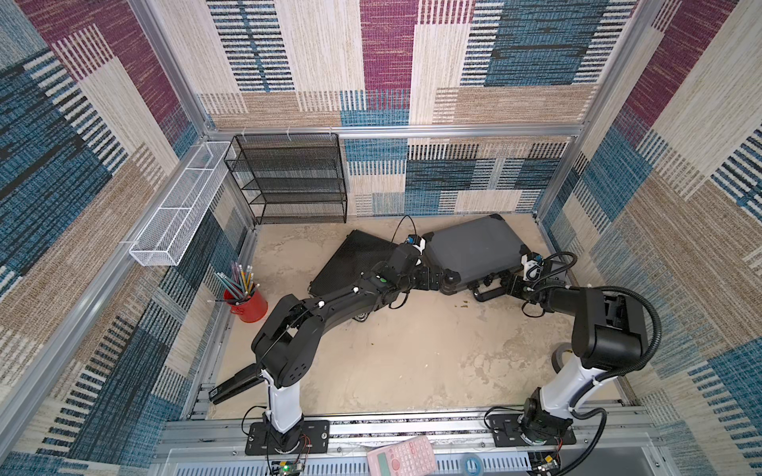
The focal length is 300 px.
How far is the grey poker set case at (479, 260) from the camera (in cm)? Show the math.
Endpoints: (467, 221), (491, 300)
Physical size ≈ 28.4 cm
Size in pixels = sqrt((491 - 467)^2 + (300 - 221)^2) = 83 px
Distance from the camera = focal length * physical size / size in pixels = 300 * 28.4 / 83 = 102.7 cm
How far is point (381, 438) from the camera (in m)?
0.755
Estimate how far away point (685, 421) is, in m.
0.682
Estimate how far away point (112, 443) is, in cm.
62.3
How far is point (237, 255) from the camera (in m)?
1.168
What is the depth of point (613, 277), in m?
0.880
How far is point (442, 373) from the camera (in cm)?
84.9
